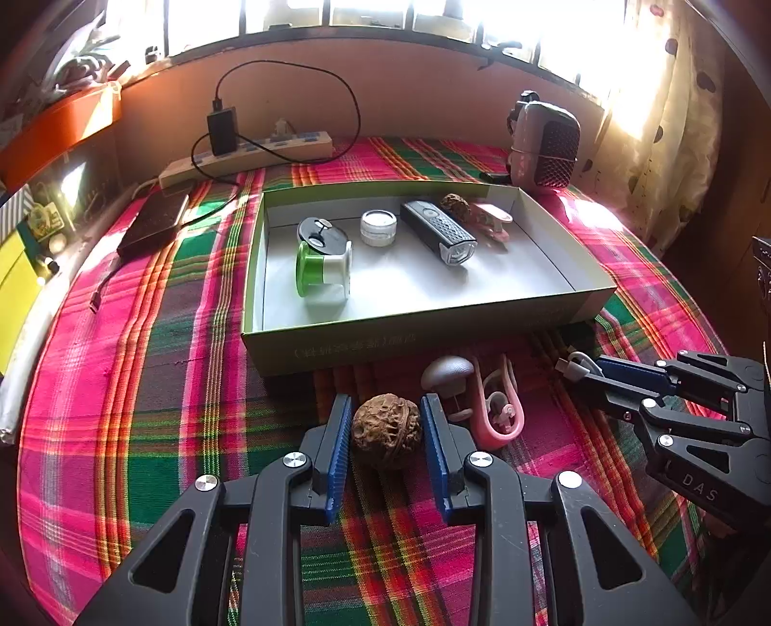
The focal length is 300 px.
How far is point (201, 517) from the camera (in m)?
0.050
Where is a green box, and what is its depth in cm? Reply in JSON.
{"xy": [366, 344], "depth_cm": 13.9}
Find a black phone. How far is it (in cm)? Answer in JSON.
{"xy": [154, 224], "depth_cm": 21.7}
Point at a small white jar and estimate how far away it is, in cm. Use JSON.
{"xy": [378, 226], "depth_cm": 20.6}
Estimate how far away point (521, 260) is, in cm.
22.7
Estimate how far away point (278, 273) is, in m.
0.191
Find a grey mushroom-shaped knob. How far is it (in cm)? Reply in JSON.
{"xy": [445, 373], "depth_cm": 12.8}
